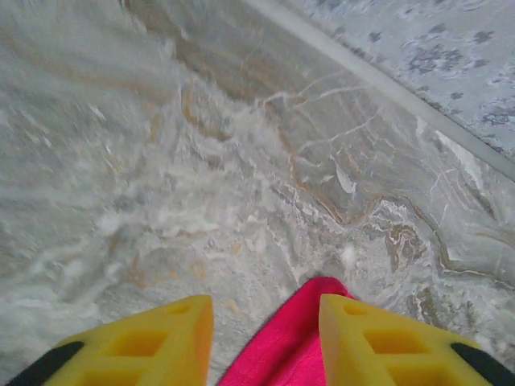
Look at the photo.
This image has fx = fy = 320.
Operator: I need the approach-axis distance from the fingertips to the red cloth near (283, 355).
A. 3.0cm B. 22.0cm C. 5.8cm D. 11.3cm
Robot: D.
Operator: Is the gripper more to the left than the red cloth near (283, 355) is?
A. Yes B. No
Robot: A.
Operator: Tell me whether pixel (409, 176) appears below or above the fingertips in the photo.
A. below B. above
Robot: B.
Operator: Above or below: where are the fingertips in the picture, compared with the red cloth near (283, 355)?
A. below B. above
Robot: B.
